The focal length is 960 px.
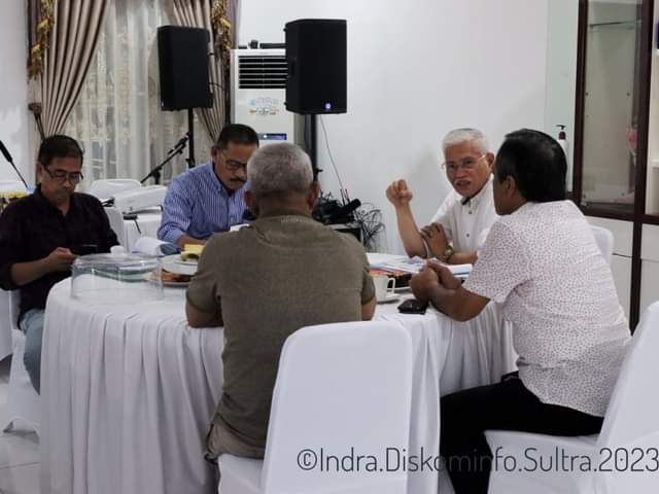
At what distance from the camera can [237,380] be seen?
2.33 metres

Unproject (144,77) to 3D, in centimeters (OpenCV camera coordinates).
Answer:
(-146, -134, 756)

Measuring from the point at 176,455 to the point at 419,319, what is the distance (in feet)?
2.54

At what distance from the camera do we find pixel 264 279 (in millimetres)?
2252

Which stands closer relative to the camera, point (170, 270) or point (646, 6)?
point (170, 270)

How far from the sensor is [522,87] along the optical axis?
16.9ft

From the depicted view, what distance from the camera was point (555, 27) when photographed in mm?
4523

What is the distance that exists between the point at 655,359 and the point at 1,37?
5881 mm

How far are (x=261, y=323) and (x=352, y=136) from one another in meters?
4.99

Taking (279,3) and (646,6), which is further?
(279,3)

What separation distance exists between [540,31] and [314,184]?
2893 mm

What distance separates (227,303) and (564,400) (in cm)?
93

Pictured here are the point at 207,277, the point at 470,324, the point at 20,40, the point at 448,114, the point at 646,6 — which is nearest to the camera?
the point at 207,277

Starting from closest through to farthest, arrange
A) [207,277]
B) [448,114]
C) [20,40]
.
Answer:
[207,277] → [448,114] → [20,40]

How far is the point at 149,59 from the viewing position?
297 inches

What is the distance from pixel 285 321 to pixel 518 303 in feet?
2.28

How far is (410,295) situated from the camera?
3.01 metres

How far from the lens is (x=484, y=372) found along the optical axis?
291 centimetres

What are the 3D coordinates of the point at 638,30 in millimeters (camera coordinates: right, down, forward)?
(1279, -896, 3955)

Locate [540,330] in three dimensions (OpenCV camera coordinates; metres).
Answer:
(0.56, 0.22, 2.54)

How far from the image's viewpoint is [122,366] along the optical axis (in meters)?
2.67

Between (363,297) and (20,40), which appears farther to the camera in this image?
(20,40)

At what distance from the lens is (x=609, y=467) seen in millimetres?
2438
